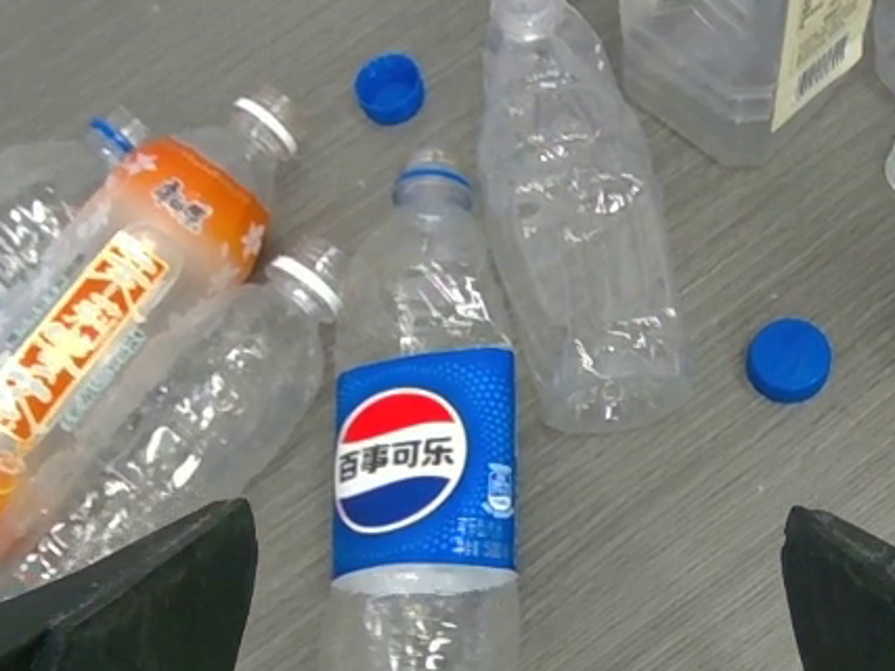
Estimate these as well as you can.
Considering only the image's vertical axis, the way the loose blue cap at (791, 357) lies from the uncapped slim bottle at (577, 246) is down.
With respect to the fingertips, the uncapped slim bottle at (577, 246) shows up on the right side of the frame.
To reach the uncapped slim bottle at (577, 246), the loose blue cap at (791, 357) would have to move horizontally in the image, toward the left.
